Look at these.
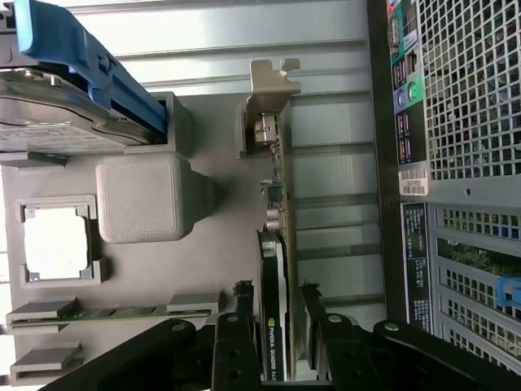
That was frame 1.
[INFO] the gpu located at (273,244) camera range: 0.17 m.
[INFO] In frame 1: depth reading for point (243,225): 0.25 m.
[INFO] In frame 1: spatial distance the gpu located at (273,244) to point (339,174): 0.10 m.
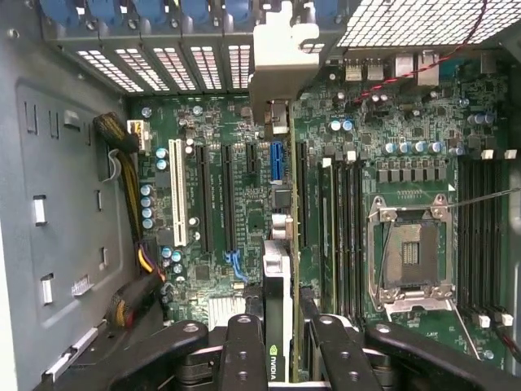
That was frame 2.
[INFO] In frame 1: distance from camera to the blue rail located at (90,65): 0.10 m.
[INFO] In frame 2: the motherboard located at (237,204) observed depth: 0.27 m.
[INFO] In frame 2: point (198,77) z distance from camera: 0.22 m.
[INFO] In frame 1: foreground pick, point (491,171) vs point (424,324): Point (491,171).
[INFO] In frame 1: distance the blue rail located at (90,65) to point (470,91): 0.17 m.
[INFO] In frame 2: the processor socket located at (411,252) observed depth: 0.28 m.
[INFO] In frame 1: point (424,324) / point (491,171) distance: 0.14 m.
